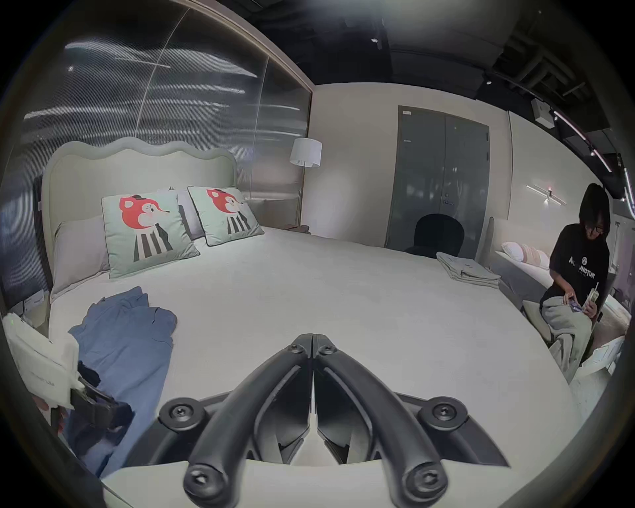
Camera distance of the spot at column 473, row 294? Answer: 0.584 metres
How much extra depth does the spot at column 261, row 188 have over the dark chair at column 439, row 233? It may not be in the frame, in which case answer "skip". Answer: 0.423 metres
